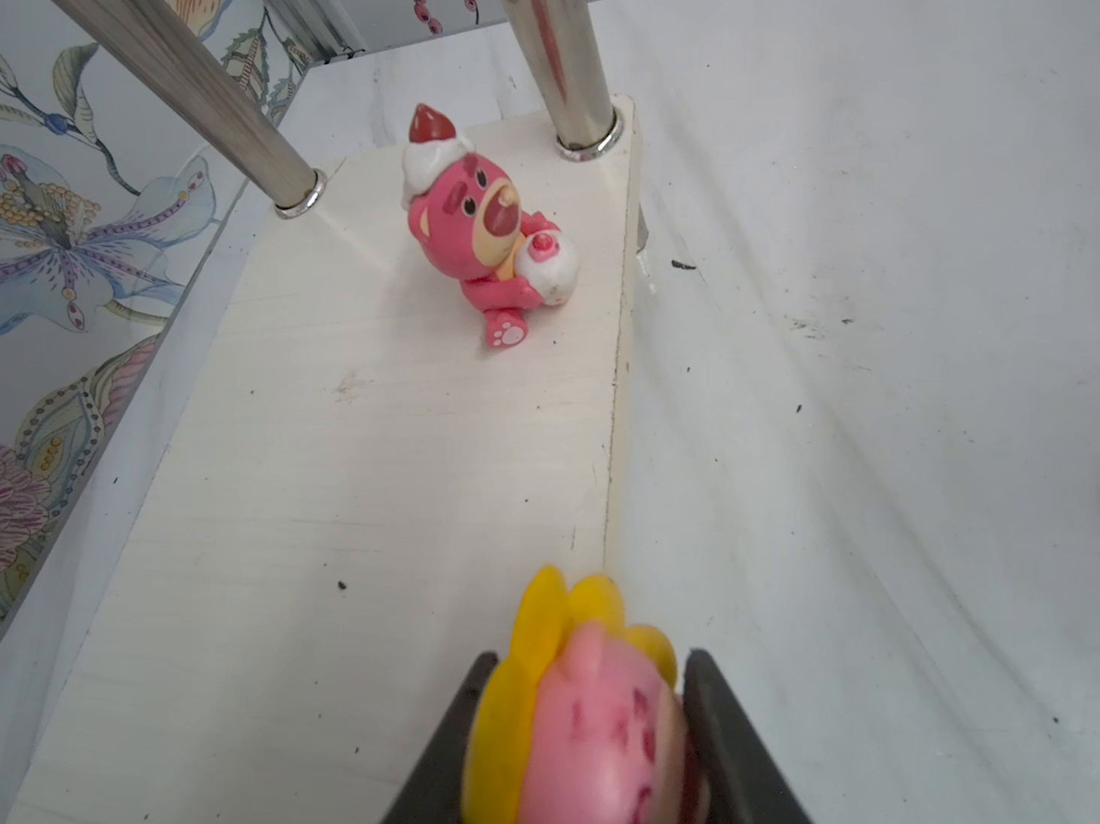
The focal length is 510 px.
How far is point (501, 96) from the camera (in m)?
0.363
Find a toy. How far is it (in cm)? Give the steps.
Location: (494, 247)
Endpoints: (429, 259), (513, 184)
Apparent size = sqrt((513 - 429)**2 + (259 - 184)**2) = 113 px
Actual size ~ 3.3 cm
Depth = focal length * actual size / apparent size = 510 * 3.3 / 113 = 14.9 cm
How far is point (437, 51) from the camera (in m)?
0.414
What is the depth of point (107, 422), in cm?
37.3
